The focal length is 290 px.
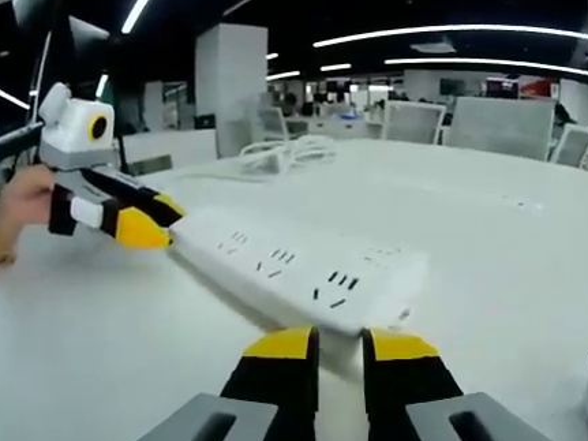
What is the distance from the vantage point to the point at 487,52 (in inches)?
125.57

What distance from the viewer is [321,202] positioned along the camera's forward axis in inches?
14.17

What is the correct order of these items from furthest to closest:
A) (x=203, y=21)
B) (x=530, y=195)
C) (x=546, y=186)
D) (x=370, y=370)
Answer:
(x=203, y=21) → (x=546, y=186) → (x=530, y=195) → (x=370, y=370)

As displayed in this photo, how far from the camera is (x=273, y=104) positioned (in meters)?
3.507

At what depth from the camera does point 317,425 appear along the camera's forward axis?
0.314 ft

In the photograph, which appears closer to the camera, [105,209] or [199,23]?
[105,209]

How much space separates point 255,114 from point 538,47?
4.383 m

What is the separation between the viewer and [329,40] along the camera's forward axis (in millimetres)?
4226

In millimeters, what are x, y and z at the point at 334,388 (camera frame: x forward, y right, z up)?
(113, 15, -76)

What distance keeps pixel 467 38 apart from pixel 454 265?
4.841m

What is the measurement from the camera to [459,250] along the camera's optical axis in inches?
8.45

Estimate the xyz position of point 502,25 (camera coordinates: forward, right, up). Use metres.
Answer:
(2.484, 2.739, 2.700)

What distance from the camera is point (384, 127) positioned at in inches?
67.26

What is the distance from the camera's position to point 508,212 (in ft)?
0.928

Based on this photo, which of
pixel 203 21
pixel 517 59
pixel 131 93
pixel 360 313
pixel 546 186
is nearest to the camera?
pixel 360 313

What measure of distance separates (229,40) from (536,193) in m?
4.680

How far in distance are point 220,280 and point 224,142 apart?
4.300m

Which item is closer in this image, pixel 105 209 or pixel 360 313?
pixel 360 313

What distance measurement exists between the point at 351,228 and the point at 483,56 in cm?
488.0

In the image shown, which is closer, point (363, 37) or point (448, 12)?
point (448, 12)

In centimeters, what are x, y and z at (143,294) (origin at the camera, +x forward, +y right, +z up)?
(18.8, -11.2, -5.4)

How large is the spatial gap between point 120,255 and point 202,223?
3.98 inches

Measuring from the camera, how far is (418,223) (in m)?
0.276
